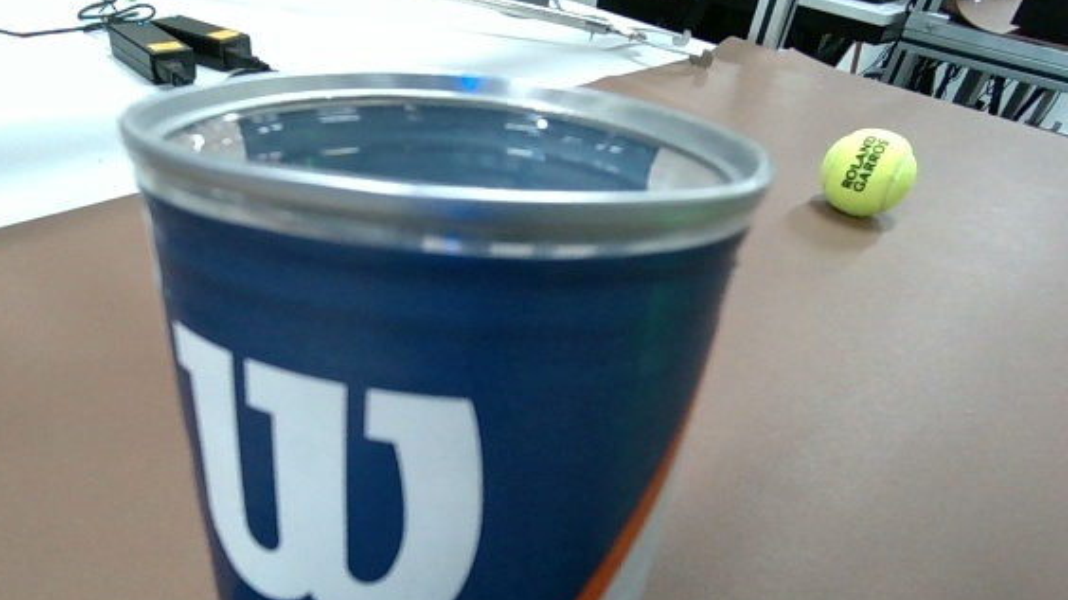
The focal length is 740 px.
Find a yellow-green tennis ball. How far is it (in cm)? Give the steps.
Location: (872, 161)
Opposite edges: (869, 129), (869, 214)
Span in the image = 214 - 129 = 85 px
True span ≈ 6.9 cm
Depth = focal length × true span / span in the image = 740 × 6.9 / 85 = 60.1 cm
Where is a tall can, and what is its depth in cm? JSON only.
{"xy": [444, 284], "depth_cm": 7.0}
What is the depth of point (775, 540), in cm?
31.6
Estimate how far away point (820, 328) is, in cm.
45.7
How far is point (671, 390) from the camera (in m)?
0.09
